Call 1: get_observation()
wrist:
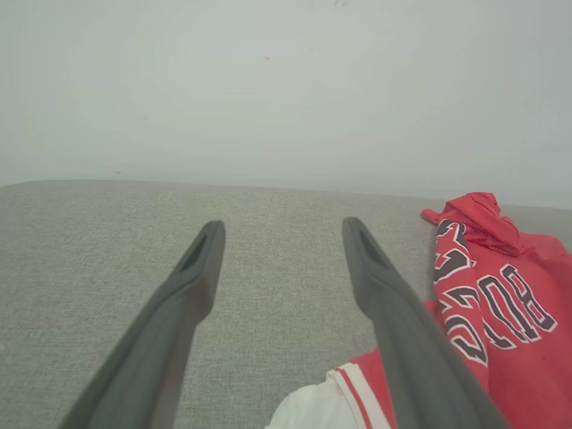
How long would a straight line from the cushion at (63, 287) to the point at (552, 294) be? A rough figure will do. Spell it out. Forty-two centimetres.
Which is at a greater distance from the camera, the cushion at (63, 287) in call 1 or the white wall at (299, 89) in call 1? The white wall.
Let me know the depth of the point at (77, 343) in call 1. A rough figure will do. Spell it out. Twenty centimetres.
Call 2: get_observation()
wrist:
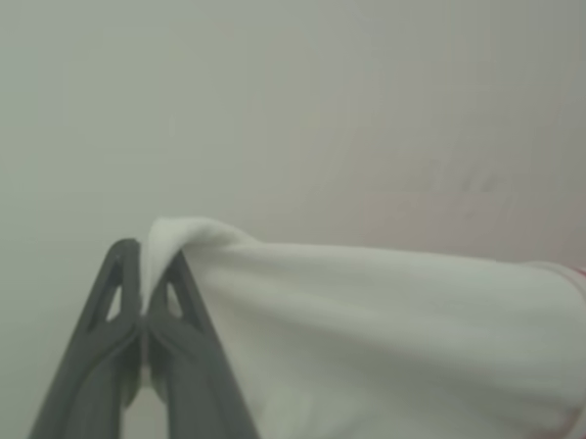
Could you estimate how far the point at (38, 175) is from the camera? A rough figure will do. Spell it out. Twenty-two centimetres.
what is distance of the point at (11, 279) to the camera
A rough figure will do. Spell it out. Twenty-three centimetres.
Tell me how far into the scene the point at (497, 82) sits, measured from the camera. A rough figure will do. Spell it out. Twenty-seven centimetres.
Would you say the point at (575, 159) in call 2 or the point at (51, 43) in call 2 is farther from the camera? The point at (575, 159) in call 2.
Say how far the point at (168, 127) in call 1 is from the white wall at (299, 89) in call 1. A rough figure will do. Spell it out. Twenty-four centimetres.
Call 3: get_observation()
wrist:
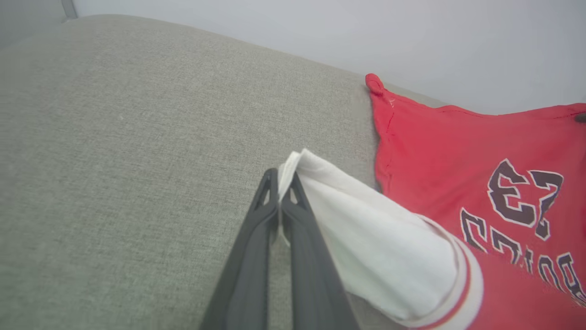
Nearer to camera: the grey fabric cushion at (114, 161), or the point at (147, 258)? The point at (147, 258).
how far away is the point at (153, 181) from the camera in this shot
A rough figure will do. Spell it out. Sixteen centimetres.
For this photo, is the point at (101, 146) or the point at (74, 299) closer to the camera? The point at (74, 299).
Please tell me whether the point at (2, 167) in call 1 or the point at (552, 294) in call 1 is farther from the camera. The point at (2, 167) in call 1.
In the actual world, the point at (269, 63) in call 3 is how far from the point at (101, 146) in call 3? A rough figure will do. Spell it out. Twenty-four centimetres.
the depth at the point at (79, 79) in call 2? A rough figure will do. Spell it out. Twenty-two centimetres.
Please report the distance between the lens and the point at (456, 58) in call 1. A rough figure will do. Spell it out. Forty-nine centimetres.
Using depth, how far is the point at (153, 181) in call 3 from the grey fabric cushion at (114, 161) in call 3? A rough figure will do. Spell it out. Four centimetres.
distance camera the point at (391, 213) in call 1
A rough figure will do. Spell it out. Thirty-nine centimetres.
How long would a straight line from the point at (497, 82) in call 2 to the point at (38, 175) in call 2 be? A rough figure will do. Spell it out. Twenty-three centimetres.
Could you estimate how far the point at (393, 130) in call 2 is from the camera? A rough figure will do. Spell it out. Twenty-six centimetres.
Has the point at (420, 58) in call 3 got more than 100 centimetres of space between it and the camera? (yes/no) No.
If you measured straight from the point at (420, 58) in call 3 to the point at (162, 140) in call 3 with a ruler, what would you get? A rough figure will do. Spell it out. Fifty-nine centimetres.
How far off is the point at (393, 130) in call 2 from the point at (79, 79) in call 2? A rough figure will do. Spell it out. Fifteen centimetres.
